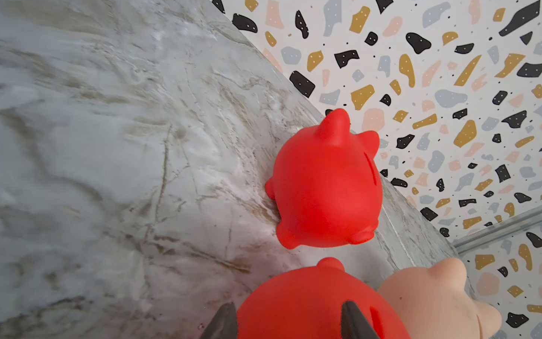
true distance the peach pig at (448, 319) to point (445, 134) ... 45.5 centimeters
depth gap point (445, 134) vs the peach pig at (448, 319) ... 33.5 centimeters
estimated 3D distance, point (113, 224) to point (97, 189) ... 2.4 centimeters
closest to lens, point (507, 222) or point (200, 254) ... point (200, 254)
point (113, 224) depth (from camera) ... 16.2 centimeters
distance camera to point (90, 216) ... 15.6 centimeters
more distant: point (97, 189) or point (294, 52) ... point (294, 52)
